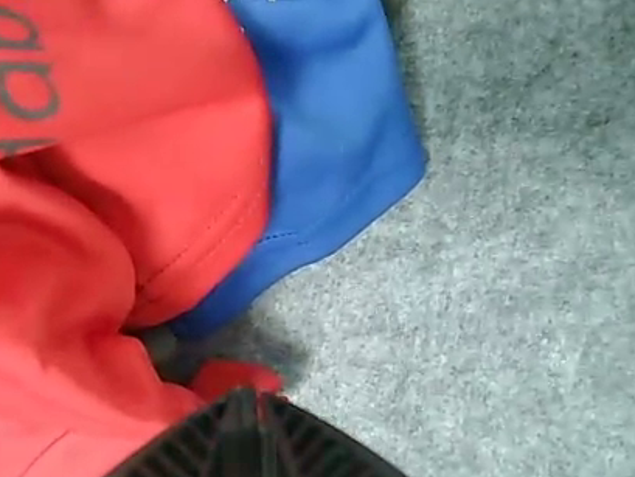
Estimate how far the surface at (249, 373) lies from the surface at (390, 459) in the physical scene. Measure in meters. About 0.06 m.
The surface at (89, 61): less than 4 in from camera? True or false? False.
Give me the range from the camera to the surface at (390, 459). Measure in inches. About 10 in.
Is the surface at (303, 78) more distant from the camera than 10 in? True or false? False.
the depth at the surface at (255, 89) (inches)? About 7 in.
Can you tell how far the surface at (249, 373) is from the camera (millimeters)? About 232 mm.
